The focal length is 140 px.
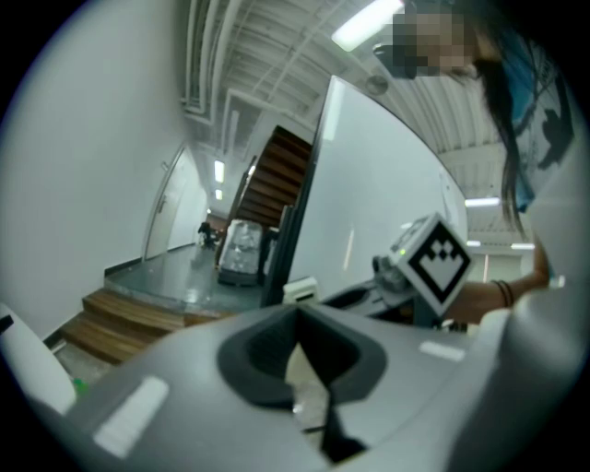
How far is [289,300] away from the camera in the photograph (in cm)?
21.5

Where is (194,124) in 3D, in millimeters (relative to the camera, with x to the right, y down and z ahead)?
(-1770, -1914, 1693)

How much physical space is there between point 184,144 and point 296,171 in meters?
2.079

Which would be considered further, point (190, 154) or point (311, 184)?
point (190, 154)

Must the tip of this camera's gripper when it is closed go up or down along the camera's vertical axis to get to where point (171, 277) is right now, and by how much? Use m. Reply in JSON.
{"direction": "down", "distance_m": 0.528}

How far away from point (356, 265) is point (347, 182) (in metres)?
0.203

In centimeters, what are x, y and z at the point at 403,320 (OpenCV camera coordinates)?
(10.7, 8.5, 10.6)

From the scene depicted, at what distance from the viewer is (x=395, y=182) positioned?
1.198 ft

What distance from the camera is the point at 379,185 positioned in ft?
1.131

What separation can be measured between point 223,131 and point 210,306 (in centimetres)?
257.3

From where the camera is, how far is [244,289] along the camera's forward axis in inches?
82.11

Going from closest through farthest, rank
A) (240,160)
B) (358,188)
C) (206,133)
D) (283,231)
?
(283,231) → (358,188) → (206,133) → (240,160)

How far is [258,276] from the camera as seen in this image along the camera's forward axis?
2380 mm

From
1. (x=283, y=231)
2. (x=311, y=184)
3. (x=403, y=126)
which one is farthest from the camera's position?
(x=403, y=126)

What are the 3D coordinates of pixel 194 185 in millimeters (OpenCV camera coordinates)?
(-2632, -1290, 3028)

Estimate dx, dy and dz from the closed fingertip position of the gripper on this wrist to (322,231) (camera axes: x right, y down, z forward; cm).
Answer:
(4.6, -6.1, 18.0)

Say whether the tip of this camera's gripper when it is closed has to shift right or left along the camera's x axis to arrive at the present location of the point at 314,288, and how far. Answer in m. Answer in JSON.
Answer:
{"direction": "right", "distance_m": 0.023}

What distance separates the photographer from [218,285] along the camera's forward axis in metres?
1.901

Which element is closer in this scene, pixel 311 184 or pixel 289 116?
pixel 311 184

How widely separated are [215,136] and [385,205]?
2.932m

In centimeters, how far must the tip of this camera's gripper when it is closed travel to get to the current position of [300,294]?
11.5

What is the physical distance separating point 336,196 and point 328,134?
18.2 cm

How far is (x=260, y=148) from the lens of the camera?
7.465 feet

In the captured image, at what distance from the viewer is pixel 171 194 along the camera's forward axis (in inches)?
76.76

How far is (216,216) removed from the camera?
452.7 centimetres

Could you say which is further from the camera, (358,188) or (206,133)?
(206,133)

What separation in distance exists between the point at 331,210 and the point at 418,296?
0.237m
